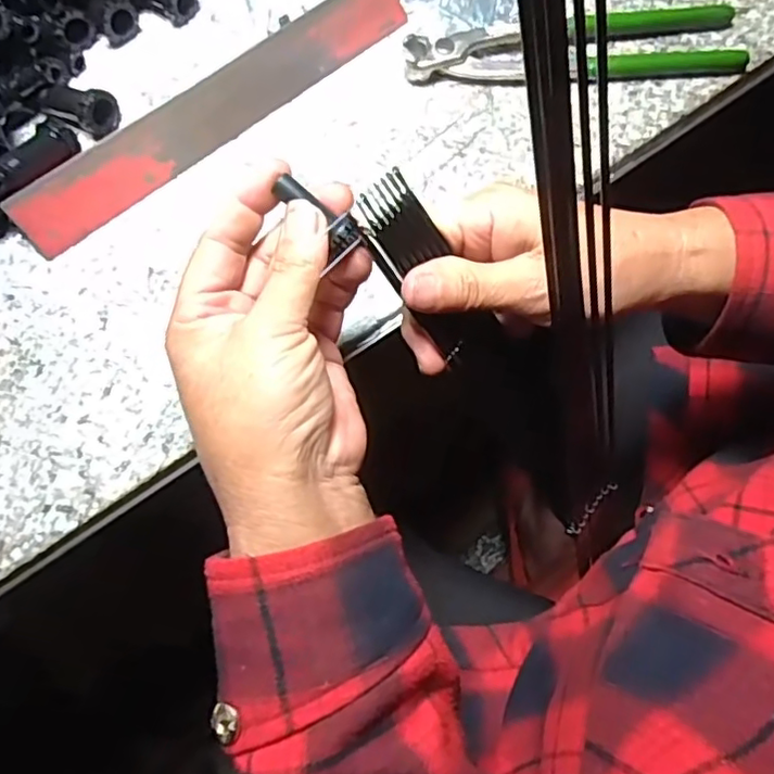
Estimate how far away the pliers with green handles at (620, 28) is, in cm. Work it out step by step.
Edges: (405, 67), (743, 49)
Physical size ≈ 20.1 cm
Apparent size = √((743 − 405)² + (67 − 49)²) = 338 px
Focal length ≈ 660 px
Distance = focal length × physical size / apparent size = 660 × 20.1 / 338 = 39.2 cm
